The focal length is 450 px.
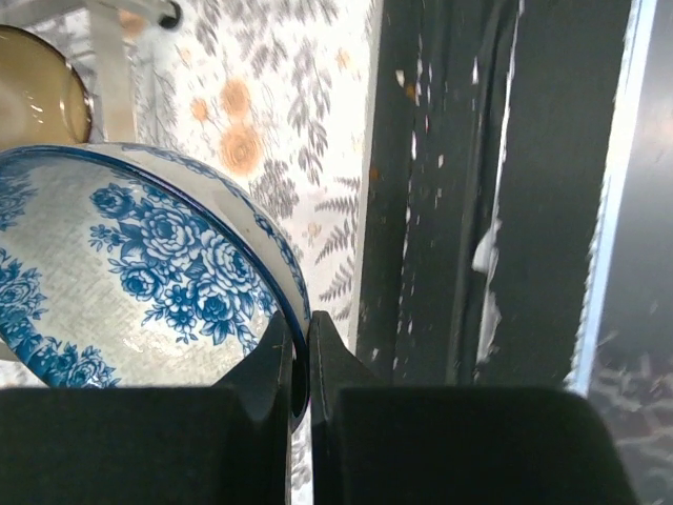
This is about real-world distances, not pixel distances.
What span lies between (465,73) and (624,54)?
86mm

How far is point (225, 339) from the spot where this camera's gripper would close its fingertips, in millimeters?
42

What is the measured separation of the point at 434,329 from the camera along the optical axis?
33.3cm

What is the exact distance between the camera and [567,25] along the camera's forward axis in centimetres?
27.0

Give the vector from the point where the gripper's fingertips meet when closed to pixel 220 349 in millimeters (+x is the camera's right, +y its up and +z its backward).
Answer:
(-35, -17, -24)

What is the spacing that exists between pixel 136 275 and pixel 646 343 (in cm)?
29.2

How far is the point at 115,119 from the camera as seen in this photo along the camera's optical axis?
1.099ft

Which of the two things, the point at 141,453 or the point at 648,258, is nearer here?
the point at 141,453

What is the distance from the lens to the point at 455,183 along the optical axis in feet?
1.02

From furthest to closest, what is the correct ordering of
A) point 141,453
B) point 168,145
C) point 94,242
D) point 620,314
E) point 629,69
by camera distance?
1. point 168,145
2. point 620,314
3. point 629,69
4. point 94,242
5. point 141,453

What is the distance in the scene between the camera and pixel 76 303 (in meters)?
0.16

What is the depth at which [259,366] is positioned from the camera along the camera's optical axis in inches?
3.61

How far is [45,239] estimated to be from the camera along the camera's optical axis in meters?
0.15

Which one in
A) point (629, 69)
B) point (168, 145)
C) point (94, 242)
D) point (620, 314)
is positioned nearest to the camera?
point (94, 242)

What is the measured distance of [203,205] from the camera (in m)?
0.11

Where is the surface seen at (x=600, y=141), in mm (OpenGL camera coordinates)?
(155, 65, -273)

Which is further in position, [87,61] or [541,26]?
[87,61]

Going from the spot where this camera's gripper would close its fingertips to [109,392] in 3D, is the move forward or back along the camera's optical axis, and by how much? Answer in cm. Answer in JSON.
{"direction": "back", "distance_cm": 11.6}

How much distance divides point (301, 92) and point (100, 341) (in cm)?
24.4

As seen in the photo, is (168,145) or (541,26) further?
(168,145)

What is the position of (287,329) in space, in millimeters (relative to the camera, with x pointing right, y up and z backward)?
(-13, -20, -116)

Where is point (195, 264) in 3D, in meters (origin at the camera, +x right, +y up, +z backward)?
(-0.051, -0.004, -0.161)

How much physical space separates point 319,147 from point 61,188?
0.757 feet

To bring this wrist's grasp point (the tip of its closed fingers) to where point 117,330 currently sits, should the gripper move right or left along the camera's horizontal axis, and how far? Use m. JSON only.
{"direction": "left", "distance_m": 0.076}

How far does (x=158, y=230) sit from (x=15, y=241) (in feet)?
0.15

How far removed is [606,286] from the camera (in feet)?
0.94

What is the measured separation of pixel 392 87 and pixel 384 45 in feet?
0.10
